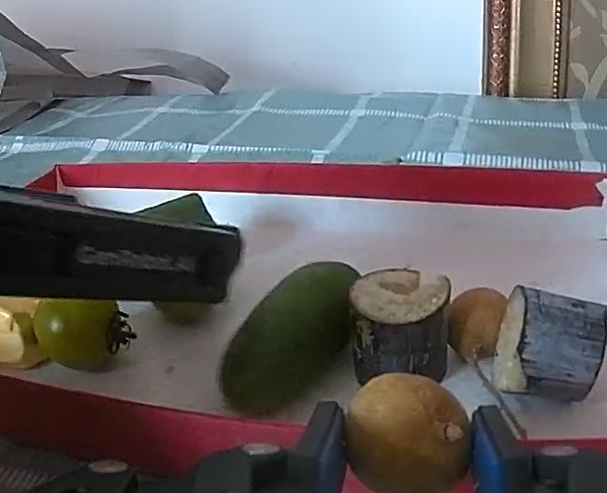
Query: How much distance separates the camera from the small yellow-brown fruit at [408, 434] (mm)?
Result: roughly 129 mm
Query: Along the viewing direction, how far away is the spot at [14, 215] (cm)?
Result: roughly 13.9 cm
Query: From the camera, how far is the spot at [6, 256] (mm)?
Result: roughly 139 mm
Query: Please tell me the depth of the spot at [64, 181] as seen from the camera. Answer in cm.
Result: roughly 40.3 cm
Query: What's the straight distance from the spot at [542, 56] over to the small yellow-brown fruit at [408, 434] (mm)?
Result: roughly 588 mm
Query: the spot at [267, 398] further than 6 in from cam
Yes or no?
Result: yes
